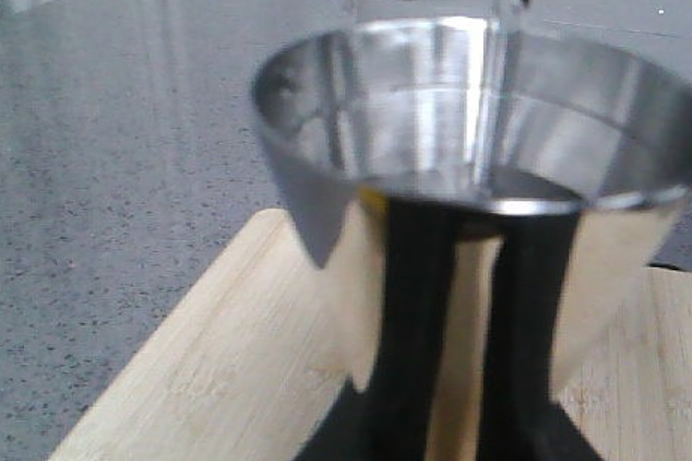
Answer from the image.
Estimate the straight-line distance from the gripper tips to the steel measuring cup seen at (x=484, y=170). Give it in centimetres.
~5 cm
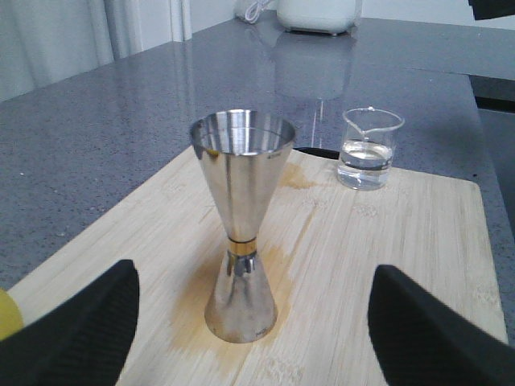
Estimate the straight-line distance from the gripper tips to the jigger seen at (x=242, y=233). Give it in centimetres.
~7 cm
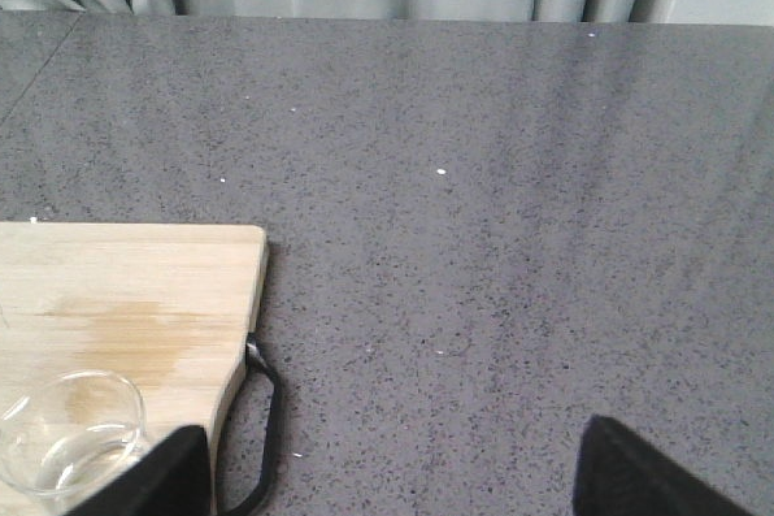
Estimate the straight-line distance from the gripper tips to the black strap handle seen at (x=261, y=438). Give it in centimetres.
~20 cm
